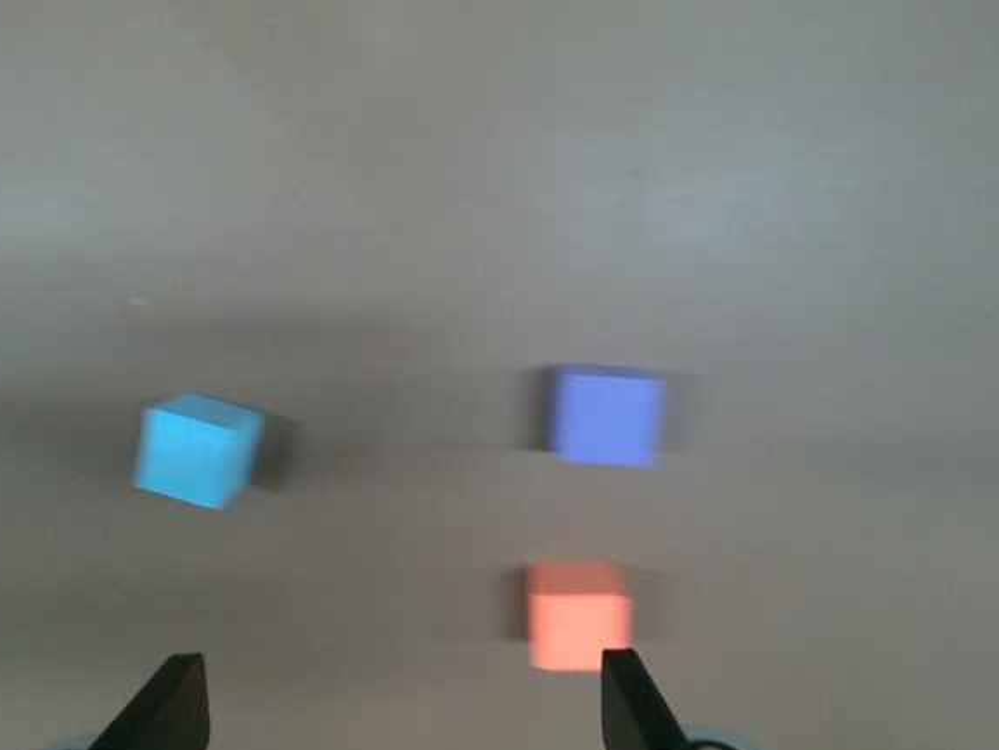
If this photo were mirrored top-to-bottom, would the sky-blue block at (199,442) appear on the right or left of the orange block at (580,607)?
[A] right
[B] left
[B] left
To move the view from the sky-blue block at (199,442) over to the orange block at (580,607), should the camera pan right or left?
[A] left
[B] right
[B] right
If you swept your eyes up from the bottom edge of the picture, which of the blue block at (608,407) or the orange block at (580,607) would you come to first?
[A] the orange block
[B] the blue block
[A] the orange block
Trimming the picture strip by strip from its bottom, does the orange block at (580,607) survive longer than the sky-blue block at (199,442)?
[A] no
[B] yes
[A] no
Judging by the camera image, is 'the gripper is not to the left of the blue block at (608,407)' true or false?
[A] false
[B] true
[A] false
